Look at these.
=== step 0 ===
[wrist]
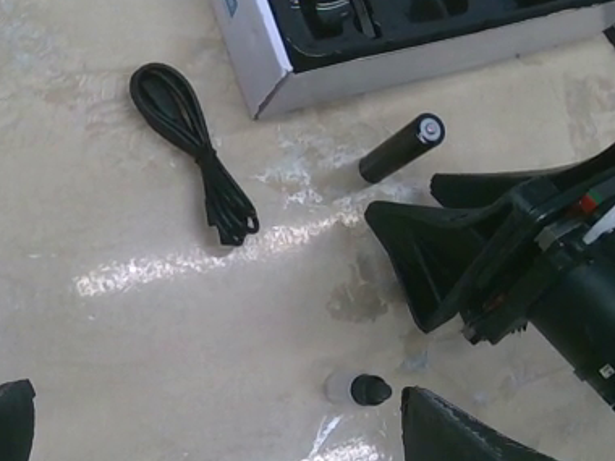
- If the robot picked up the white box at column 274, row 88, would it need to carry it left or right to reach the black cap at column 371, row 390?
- Right
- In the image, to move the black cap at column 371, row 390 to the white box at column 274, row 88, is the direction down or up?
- Up
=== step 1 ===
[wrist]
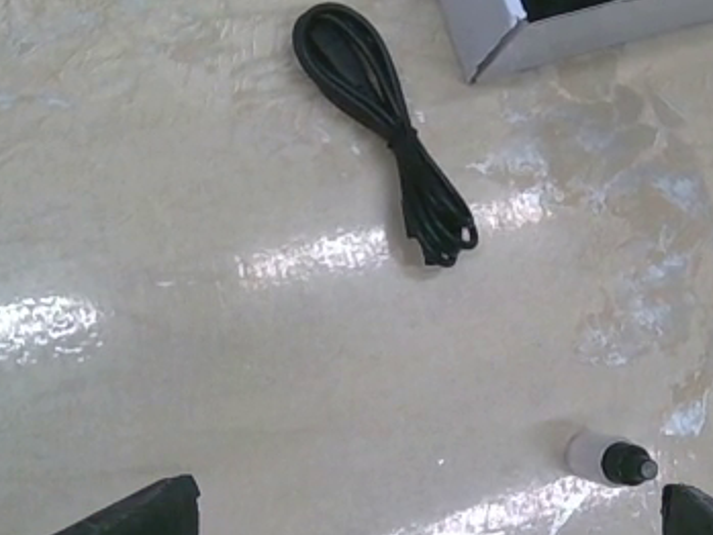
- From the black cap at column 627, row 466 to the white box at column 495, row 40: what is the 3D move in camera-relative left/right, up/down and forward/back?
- Left 5.1 centimeters, up 15.6 centimeters and back 1.5 centimeters
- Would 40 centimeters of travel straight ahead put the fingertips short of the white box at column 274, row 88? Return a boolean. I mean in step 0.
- False
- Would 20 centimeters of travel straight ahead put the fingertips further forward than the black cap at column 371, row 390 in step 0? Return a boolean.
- True
